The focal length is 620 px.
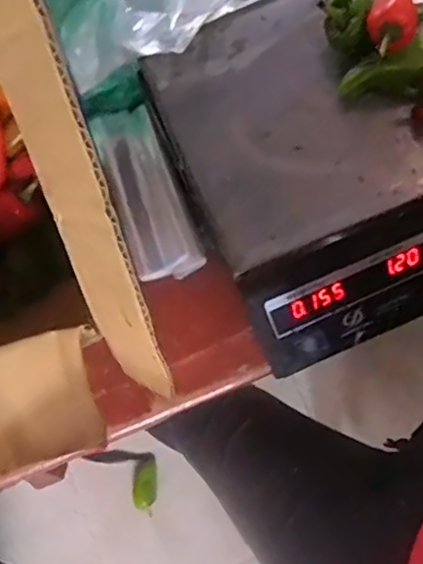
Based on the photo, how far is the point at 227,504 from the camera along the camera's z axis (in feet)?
2.112

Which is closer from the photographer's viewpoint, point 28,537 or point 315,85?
point 315,85

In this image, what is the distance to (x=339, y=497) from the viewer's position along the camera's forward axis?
62.2 cm

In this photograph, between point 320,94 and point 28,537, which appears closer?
point 320,94

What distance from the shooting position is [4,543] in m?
0.998

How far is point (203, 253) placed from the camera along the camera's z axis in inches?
24.48

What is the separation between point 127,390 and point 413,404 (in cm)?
59.8

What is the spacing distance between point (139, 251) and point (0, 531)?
635mm

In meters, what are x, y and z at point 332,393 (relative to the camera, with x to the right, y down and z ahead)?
(0.205, 0.189, 1.042)

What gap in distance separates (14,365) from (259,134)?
0.320 metres

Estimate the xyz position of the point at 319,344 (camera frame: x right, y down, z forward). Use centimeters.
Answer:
(10.4, 6.1, 59.6)

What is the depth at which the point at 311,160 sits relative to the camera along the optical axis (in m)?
0.558

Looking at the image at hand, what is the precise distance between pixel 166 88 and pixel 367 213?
211 mm

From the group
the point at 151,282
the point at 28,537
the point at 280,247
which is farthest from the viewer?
the point at 28,537

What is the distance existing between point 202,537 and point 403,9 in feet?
2.693

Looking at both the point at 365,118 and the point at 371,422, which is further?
the point at 371,422

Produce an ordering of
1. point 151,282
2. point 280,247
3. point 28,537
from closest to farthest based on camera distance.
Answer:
point 280,247
point 151,282
point 28,537

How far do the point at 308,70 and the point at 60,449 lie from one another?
388 millimetres

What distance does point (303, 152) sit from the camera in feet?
1.843

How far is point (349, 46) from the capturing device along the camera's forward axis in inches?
21.13

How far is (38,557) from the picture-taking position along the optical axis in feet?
3.254

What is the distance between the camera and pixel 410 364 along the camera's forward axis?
102.7 cm

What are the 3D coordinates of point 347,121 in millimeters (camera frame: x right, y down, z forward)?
(119, -139, 552)
